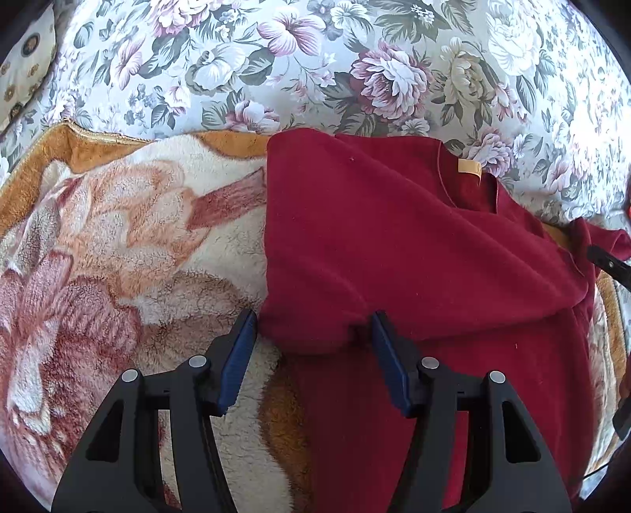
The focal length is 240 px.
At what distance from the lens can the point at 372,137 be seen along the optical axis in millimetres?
206

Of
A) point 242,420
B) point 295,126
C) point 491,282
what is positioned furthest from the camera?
point 295,126

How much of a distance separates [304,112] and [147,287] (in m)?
0.200

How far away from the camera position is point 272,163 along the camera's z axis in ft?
0.476

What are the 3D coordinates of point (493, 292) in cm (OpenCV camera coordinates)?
(11.3, 1.9, 12.1)

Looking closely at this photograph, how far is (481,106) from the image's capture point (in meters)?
0.174

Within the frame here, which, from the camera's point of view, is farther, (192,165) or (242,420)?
(192,165)

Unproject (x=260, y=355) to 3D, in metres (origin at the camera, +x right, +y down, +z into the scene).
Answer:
(-0.026, 0.048, 0.115)

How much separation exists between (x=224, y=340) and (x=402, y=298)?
86 millimetres

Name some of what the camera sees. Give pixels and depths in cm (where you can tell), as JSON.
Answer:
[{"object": "tan neck label", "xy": [469, 167], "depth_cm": 20.7}, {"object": "cream patterned cushion", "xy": [24, 71]}, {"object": "pale floral printed bedspread", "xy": [316, 71], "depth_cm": 17.4}]

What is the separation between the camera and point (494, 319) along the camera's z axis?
11.7 centimetres

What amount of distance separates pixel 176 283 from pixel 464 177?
26.4 cm

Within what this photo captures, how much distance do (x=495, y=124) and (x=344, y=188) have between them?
22.1 cm

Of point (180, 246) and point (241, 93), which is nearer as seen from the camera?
point (180, 246)

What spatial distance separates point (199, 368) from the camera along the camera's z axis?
7.0cm

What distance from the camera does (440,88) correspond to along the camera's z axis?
0.170 meters

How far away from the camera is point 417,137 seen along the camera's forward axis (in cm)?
20.5

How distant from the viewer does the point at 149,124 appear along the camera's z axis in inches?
8.01
